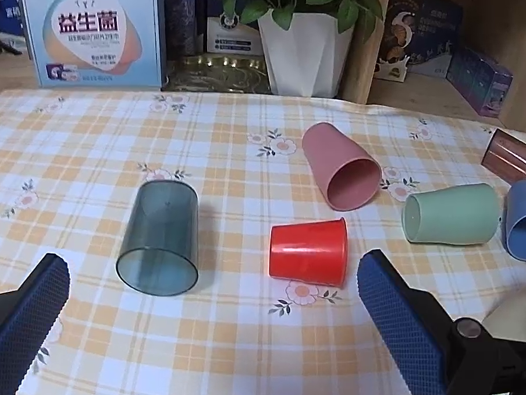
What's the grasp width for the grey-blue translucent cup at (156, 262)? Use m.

Approx. 0.062 m

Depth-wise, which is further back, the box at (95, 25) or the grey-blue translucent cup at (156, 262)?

The box

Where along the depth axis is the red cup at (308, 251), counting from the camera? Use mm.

Approx. 286 mm

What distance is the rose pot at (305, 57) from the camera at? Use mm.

Approx. 537 mm

